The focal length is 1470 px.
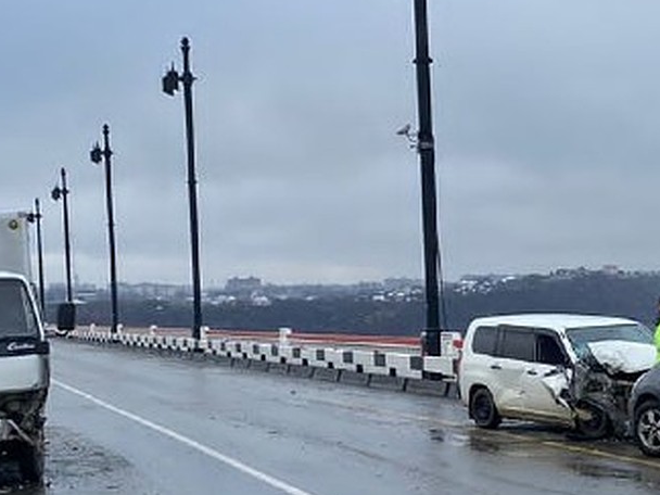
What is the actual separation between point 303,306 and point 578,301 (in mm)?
25646

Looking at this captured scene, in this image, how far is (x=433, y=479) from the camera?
14844mm

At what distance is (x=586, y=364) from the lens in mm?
18997

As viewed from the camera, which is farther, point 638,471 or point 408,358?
point 408,358

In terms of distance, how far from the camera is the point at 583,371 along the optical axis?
748 inches

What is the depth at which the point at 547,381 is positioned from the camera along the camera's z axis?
19486 mm

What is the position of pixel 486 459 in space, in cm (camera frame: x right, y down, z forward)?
(176, 239, 1676)

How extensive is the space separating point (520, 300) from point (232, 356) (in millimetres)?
18479

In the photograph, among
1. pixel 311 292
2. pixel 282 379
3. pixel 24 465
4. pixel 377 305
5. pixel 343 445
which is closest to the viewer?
pixel 24 465

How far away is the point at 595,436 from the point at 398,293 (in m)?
23.2

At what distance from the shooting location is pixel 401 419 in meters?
22.6

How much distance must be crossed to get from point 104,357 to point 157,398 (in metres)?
25.6

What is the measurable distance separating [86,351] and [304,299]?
39.5 ft

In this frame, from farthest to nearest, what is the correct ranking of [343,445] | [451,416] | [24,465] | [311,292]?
[311,292] > [451,416] > [343,445] > [24,465]

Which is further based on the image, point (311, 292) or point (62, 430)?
point (311, 292)

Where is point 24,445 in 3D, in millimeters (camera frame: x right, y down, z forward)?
(-3098, 2010, 14840)

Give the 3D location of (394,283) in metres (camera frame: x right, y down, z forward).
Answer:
(2.24, 1.26, 51.47)

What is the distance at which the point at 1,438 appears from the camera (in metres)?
14.5

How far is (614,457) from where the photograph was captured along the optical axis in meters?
16.9

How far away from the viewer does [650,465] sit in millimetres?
16068

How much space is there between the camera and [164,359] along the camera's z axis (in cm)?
4978

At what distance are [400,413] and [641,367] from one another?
5.87 metres

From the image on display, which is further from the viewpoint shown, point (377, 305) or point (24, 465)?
point (377, 305)
